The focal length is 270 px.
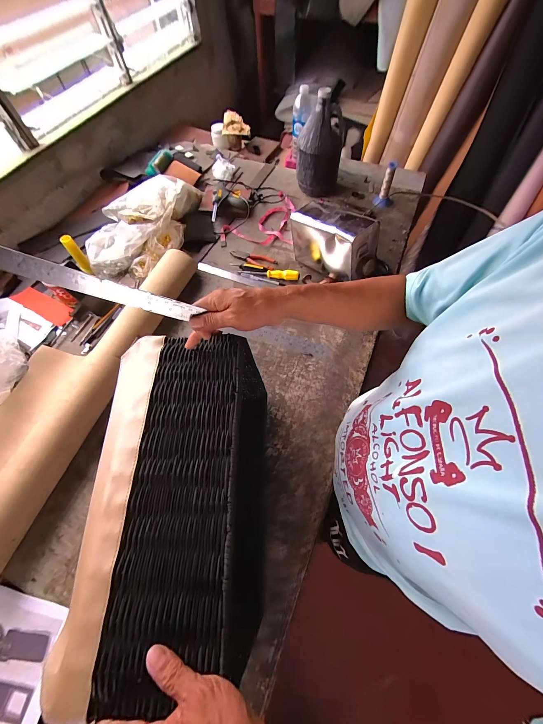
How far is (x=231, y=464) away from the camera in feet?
1.08

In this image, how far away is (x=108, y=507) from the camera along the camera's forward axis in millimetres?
312

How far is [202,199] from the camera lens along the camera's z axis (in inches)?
41.26

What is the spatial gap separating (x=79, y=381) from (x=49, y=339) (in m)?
0.28

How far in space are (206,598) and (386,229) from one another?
3.866ft

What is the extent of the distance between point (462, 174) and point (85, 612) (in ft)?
6.64

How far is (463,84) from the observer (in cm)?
127.4

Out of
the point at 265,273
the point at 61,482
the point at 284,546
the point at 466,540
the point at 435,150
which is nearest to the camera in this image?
the point at 466,540

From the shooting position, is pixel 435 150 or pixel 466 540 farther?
pixel 435 150

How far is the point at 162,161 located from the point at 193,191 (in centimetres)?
27.5

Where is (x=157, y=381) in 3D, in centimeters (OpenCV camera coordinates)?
(-16.2, 2.7, 38.6)

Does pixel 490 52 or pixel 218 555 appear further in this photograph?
pixel 490 52

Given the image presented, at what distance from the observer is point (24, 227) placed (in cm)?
101.3

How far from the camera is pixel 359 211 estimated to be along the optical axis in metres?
1.06

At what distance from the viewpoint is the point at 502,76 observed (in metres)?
1.17

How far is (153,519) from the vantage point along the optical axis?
12.00 inches

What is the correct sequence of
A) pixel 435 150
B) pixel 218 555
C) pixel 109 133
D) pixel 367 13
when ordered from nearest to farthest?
pixel 218 555
pixel 109 133
pixel 435 150
pixel 367 13

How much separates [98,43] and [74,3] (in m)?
0.12

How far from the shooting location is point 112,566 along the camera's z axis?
11.27 inches

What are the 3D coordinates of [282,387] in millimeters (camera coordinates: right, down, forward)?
(30, 66, 707)

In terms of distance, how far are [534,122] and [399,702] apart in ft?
6.50

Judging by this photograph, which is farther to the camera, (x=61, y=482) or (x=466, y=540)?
(x=61, y=482)

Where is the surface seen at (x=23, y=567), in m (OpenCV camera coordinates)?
(-0.503, 0.417, 0.550)
